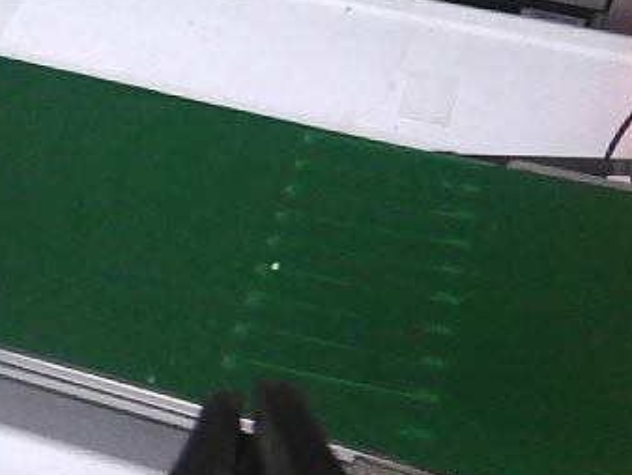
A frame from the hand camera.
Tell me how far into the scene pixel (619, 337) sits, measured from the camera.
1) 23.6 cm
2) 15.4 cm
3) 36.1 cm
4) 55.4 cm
3
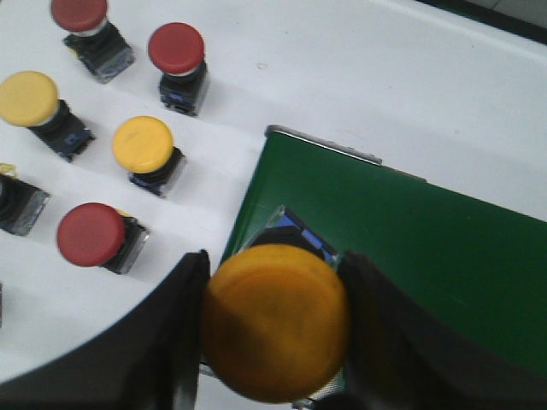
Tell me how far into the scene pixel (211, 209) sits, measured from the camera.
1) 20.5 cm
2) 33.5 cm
2
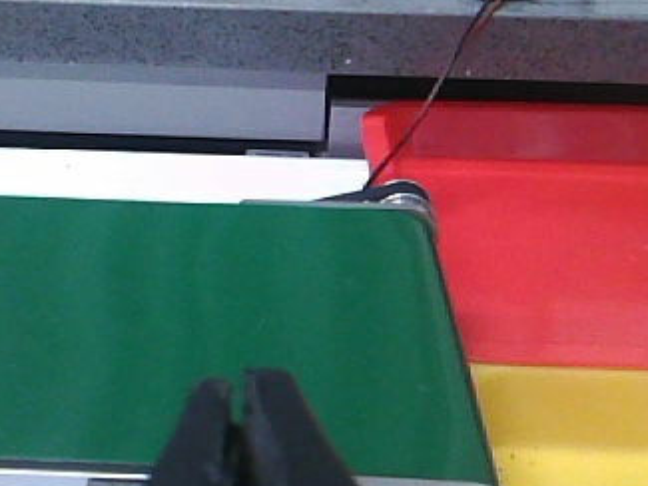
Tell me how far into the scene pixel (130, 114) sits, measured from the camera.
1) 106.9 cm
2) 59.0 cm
2
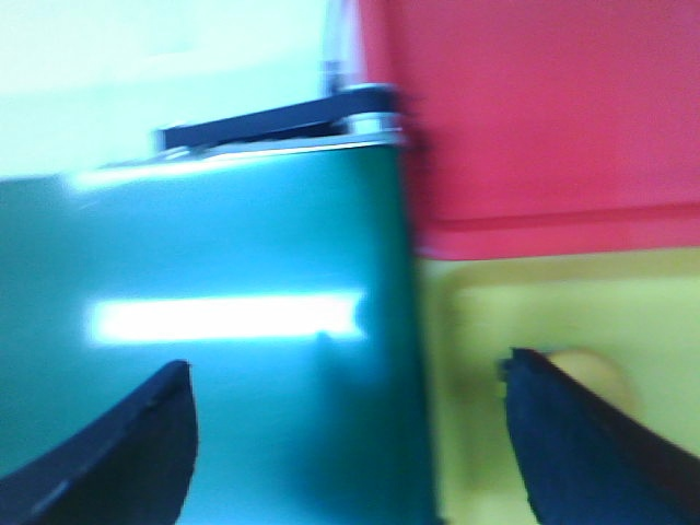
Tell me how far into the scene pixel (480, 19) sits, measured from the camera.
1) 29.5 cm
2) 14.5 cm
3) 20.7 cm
1
